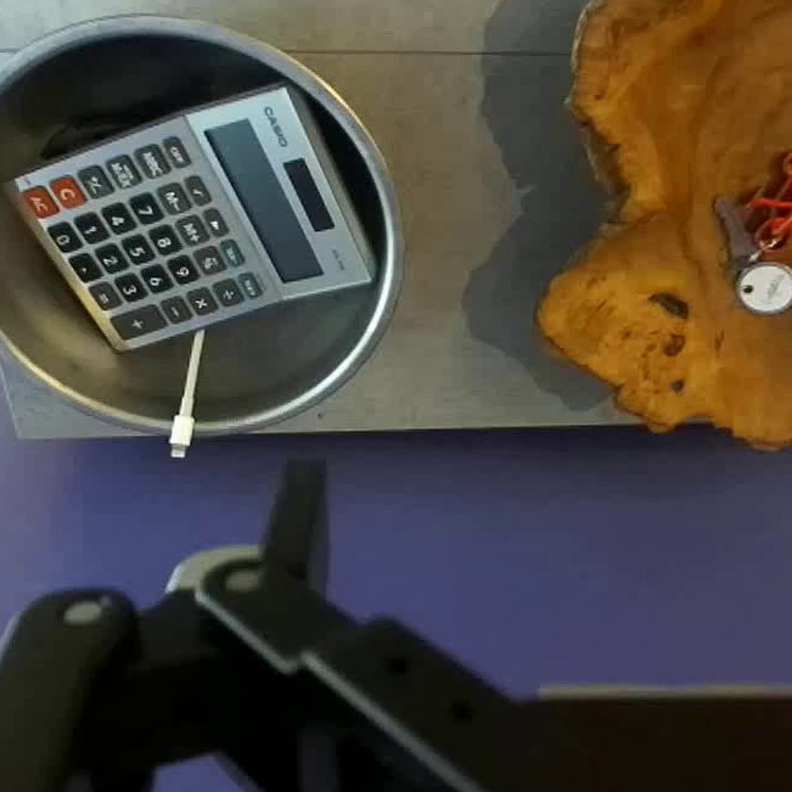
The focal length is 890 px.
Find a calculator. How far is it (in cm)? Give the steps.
Position in the image: (191, 218)
Edges: (158, 121), (221, 322)
Size in the image = √((221 - 158)² + (322 - 121)²) = 211 px
True size ≈ 10.0 cm
Depth = focal length × true size / size in the image = 890 × 10.0 / 211 = 42.2 cm
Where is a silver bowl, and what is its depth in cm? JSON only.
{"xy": [132, 68], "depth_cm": 39.0}
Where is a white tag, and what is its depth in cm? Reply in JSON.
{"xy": [764, 281], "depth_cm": 47.5}
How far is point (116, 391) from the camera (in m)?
0.443
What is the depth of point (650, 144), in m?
0.419
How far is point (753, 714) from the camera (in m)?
0.093
